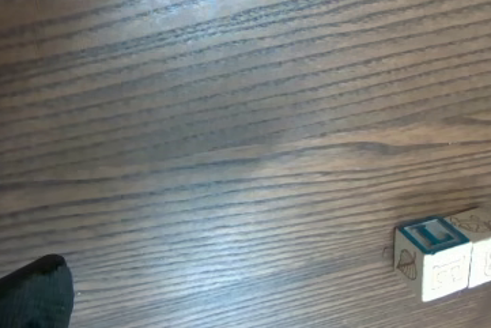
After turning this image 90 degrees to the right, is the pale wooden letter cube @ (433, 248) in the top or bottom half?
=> bottom
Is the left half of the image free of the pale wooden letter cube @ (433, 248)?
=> yes
